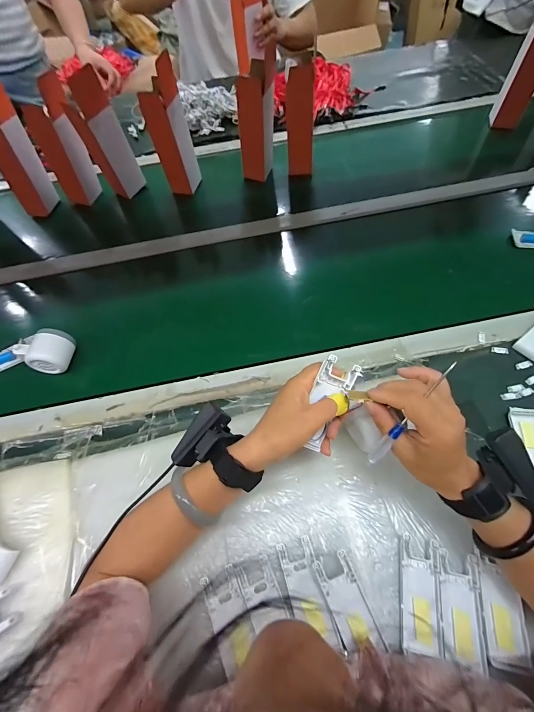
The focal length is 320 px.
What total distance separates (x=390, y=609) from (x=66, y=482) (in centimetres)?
41.4

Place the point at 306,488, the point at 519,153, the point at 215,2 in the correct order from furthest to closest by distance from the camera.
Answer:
the point at 215,2
the point at 519,153
the point at 306,488

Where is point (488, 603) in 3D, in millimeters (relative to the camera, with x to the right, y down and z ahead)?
(230, 256, 329)

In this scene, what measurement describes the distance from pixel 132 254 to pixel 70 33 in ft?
2.664

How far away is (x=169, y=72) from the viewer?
0.583m

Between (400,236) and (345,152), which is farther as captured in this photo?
(345,152)

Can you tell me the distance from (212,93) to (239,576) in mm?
1121

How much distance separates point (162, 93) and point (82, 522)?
28.44 inches

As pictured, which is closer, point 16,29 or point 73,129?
point 73,129

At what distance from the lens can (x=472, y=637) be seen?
1.035 feet

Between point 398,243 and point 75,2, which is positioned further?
point 75,2

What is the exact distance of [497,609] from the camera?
32.9 cm

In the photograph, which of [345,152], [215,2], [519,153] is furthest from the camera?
[215,2]

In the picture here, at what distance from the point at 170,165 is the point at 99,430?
574 millimetres

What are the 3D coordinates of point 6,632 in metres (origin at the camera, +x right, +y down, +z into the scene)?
(-0.277, 0.293, 0.338)

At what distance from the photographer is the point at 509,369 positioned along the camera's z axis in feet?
1.532

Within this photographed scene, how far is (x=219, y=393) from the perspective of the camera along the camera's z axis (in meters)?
0.479

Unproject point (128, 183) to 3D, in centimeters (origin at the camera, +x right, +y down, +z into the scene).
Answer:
(-31.7, -39.7, 73.1)

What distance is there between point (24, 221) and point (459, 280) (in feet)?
3.503

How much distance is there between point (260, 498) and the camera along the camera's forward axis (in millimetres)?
399

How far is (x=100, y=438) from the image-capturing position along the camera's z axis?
0.456 metres

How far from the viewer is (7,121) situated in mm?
613

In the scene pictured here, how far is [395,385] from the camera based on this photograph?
31.0cm
